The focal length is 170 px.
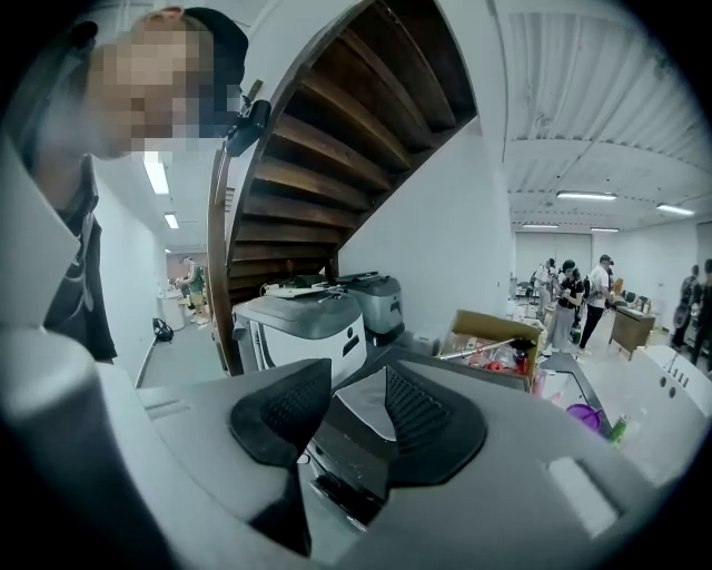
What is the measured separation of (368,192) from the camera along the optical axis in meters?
1.529

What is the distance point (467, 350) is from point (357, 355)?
0.633m

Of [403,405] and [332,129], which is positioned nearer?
[403,405]

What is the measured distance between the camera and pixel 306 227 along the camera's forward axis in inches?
61.75

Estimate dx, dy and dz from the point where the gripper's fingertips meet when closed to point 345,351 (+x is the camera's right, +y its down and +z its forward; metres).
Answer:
(-0.046, 0.277, 0.620)

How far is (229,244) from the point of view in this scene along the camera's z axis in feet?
3.623

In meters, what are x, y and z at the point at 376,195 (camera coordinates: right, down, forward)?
(0.197, -0.841, 1.586)

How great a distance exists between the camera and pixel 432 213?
1.327m

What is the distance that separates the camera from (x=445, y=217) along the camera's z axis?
4.169 ft

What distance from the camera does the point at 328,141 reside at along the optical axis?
0.868 meters

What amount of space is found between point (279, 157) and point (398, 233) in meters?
1.158

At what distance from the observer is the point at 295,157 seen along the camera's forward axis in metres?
0.883

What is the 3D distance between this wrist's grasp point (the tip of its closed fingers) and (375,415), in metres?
0.421

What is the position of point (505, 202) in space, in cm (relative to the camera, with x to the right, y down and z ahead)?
(157.7, -81.4, 134.2)

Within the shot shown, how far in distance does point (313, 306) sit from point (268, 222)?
0.997 metres

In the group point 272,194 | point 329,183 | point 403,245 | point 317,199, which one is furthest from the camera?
point 403,245

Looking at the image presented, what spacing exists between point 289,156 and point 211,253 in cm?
103.1

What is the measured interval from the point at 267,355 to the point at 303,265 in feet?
4.761

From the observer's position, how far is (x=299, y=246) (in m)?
1.761

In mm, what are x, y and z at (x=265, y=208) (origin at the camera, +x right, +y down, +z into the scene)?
(-654, -499, 1061)

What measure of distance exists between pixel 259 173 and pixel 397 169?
114.5cm

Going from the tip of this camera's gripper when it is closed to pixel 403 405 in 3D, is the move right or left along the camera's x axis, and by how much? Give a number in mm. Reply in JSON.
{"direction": "right", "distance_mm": 31}

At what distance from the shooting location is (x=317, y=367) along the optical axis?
0.091m

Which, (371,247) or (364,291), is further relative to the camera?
(371,247)

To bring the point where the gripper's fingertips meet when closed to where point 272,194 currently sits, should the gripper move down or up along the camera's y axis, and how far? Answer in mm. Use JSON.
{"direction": "up", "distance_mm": 670}

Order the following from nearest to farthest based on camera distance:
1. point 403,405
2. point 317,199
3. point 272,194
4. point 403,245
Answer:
point 403,405
point 272,194
point 317,199
point 403,245

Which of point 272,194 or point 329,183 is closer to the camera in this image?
point 272,194
